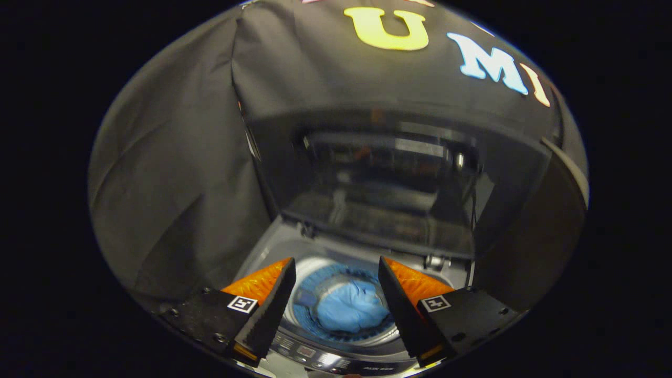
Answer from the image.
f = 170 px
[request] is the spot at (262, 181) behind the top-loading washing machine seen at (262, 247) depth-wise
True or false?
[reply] true
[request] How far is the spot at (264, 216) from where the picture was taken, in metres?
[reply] around 0.650 metres
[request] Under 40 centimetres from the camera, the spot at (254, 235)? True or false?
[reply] false
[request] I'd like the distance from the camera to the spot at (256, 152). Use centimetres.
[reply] around 59.1 centimetres
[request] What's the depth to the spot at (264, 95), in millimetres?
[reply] around 471 millimetres
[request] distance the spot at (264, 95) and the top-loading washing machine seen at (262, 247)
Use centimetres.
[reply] around 56.9 centimetres
